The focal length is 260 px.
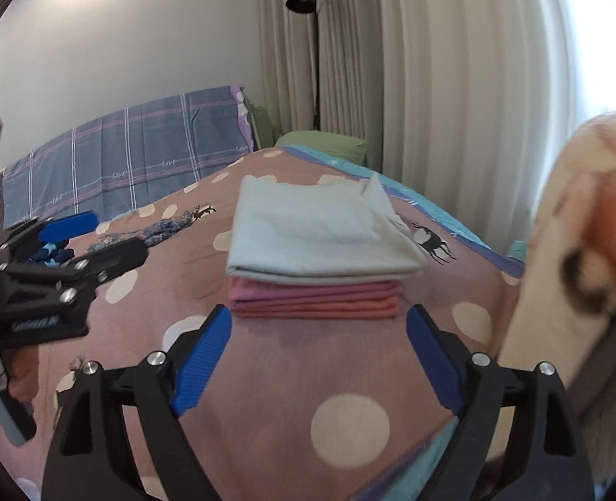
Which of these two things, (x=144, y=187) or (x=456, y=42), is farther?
(x=144, y=187)

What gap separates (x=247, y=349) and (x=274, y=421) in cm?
7.8

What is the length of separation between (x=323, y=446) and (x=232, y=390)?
9.1 cm

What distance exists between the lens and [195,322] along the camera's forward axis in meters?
0.25

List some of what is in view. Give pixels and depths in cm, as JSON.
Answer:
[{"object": "folded white garment", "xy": [322, 233], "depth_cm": 28.2}]

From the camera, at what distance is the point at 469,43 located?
1.538 feet

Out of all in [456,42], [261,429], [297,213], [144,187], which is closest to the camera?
[261,429]

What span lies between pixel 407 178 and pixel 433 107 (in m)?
0.30

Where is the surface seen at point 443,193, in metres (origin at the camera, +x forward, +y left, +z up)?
(0.818, -0.486, 0.201)

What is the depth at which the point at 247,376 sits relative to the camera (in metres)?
0.21

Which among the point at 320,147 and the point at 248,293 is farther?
the point at 320,147

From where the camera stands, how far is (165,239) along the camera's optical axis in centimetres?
40.6

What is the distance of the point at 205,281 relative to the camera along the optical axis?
30.4 cm

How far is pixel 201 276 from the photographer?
1.018ft

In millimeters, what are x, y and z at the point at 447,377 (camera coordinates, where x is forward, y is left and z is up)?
(68, -45, -42)

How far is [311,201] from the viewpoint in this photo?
328 millimetres

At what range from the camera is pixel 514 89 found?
17.14 inches

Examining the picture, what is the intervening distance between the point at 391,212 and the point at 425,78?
27.49 inches
